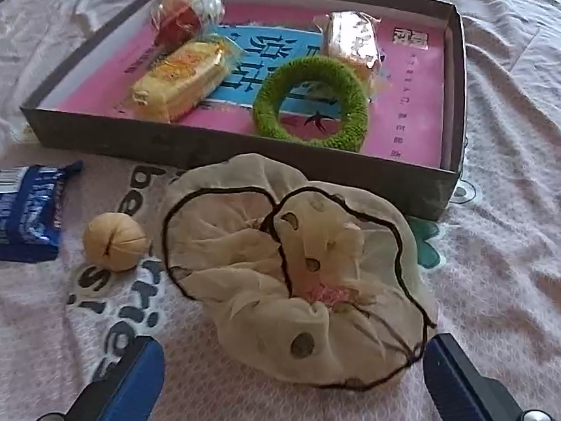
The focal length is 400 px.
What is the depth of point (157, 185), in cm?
23.1
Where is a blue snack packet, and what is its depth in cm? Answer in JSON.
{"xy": [23, 214], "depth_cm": 19.9}
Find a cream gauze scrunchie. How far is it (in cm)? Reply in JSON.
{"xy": [294, 280], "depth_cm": 15.4}
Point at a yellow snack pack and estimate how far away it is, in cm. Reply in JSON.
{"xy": [183, 80], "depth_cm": 24.5}
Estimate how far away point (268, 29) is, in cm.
32.8
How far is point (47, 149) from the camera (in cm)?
26.0
